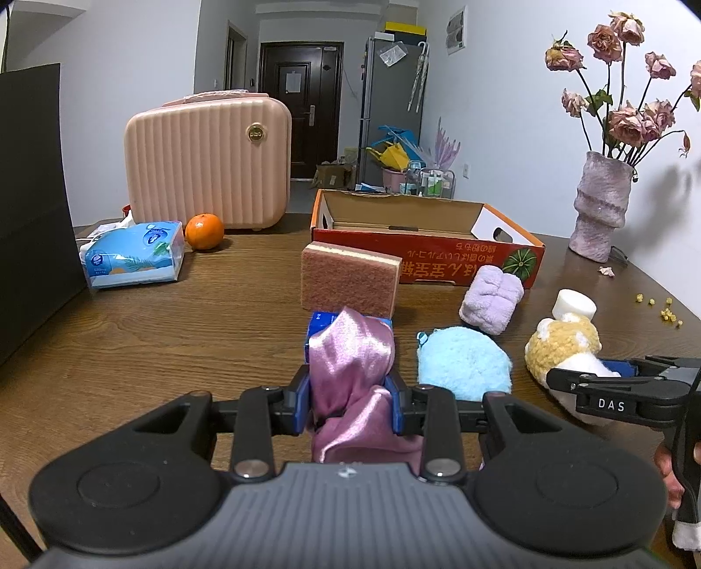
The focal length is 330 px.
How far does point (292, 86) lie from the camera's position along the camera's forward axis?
3907 mm

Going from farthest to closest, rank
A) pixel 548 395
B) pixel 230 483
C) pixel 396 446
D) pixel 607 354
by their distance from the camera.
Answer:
1. pixel 607 354
2. pixel 548 395
3. pixel 396 446
4. pixel 230 483

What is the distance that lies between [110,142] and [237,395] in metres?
3.143

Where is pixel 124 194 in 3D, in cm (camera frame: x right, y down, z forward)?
(-207.0, -90.8, 240.8)

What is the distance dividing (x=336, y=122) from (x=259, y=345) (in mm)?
4661

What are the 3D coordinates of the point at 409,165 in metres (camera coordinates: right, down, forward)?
(0.443, -0.941, 2.263)

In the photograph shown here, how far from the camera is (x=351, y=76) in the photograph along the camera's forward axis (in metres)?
3.890

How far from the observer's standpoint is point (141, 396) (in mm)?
227

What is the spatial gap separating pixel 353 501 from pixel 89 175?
3.510 meters

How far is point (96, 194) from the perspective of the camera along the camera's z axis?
235.6 cm

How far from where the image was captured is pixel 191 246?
1.557 ft

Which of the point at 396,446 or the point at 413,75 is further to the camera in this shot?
the point at 413,75

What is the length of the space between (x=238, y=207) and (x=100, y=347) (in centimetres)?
33.2

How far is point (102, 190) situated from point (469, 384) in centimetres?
338.7

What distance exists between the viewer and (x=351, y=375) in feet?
0.422

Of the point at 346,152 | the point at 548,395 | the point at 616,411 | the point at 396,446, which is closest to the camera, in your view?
the point at 396,446

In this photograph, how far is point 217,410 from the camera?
9.4 centimetres

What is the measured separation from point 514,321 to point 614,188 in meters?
0.459

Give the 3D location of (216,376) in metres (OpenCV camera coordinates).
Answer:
(-0.114, 0.072, 0.259)

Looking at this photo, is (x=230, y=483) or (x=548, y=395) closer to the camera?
(x=230, y=483)

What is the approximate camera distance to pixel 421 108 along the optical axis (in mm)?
2662

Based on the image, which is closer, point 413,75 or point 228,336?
point 228,336

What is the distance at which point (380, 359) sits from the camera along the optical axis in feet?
0.439
